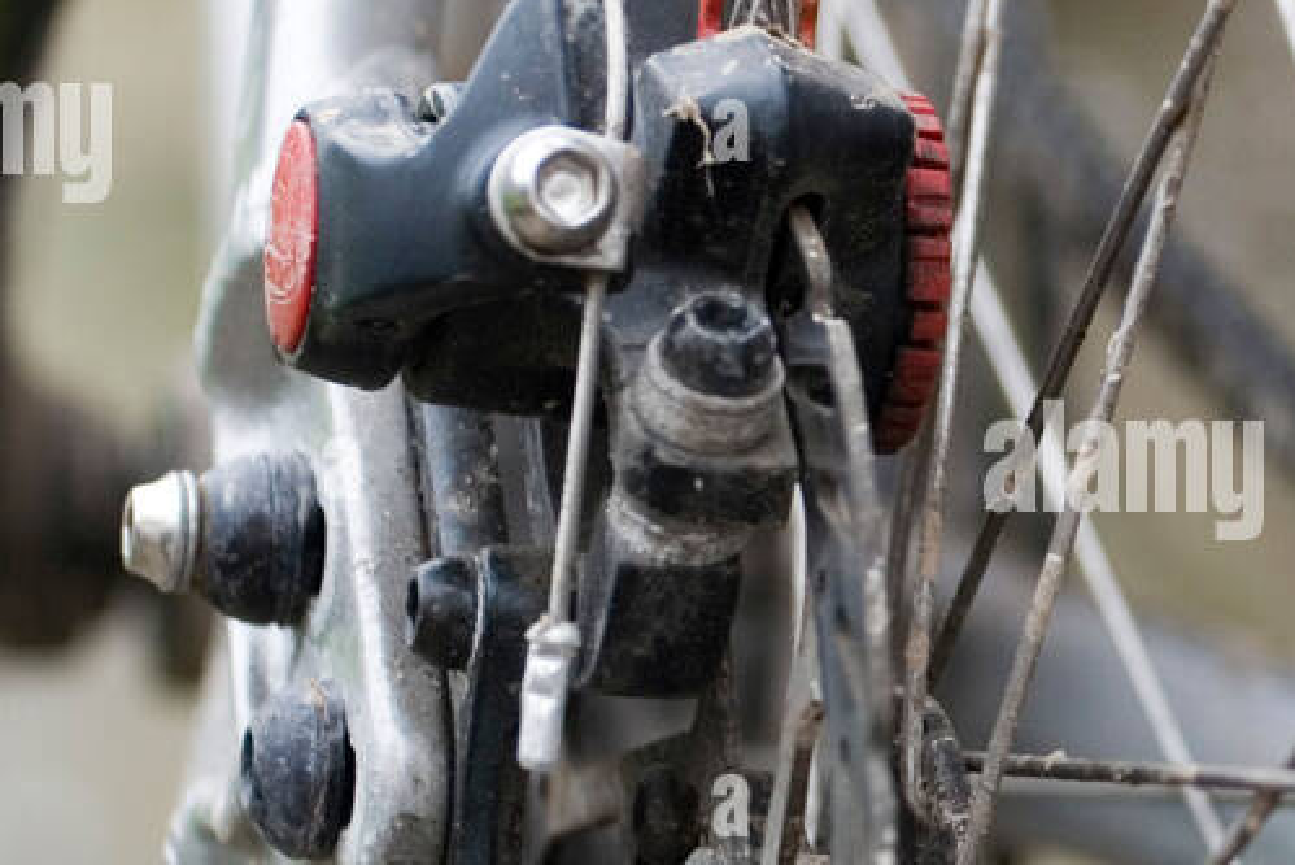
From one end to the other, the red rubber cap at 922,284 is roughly 0.03 m.
